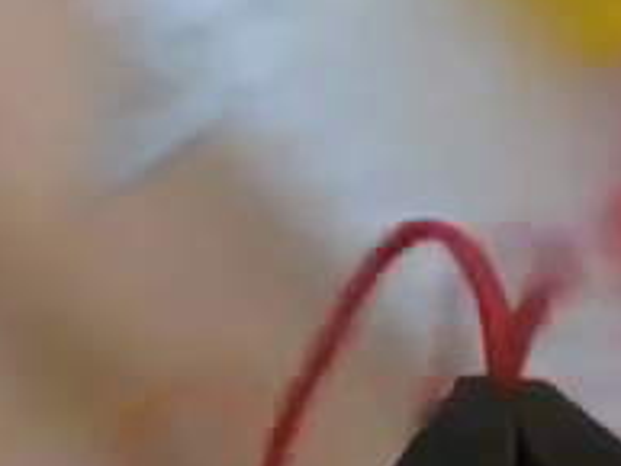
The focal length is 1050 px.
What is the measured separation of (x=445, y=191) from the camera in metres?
0.243

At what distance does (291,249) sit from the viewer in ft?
1.232

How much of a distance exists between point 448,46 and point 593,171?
0.157 feet

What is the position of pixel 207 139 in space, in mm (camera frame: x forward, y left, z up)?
(378, 35, 33)

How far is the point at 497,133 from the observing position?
251 mm

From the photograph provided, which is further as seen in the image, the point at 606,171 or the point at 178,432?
the point at 178,432

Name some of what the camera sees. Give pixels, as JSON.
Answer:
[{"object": "thin red rubber band", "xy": [326, 348]}]

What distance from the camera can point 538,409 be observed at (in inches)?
3.71

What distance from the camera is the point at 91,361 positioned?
34.7cm

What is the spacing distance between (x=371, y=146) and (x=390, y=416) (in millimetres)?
154

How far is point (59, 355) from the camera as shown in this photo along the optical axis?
34.5cm

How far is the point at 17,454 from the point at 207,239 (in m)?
0.093

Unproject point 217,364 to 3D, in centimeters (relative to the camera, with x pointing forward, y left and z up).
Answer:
(35.7, 3.0, -4.5)

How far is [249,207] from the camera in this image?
0.376 meters

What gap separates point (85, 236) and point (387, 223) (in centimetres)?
15.1

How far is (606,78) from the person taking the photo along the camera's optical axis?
0.862ft
